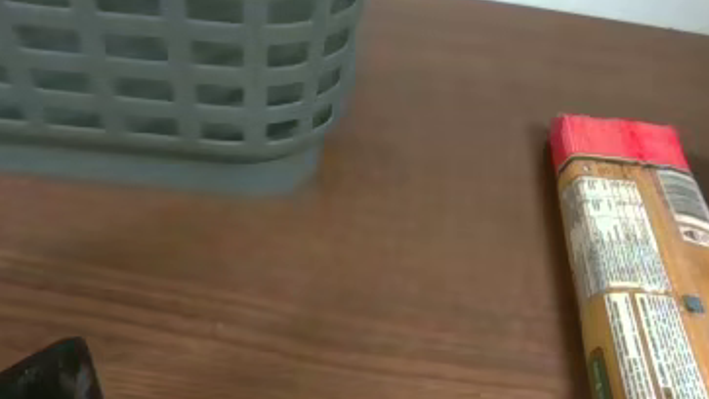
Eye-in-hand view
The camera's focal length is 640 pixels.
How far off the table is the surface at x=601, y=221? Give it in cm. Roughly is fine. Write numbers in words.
three centimetres
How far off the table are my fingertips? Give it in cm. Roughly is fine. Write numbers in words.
sixteen centimetres
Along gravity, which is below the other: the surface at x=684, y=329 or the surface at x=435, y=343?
the surface at x=435, y=343
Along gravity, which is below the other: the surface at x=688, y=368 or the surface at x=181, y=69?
the surface at x=688, y=368
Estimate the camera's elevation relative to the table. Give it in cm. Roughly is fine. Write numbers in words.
twenty-four centimetres
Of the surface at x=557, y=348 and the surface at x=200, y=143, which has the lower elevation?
the surface at x=557, y=348
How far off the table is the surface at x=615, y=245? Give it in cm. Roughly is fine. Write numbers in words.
three centimetres
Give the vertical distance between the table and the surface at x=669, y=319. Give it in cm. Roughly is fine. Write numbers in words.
three centimetres
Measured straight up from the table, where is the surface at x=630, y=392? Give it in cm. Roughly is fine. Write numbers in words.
three centimetres
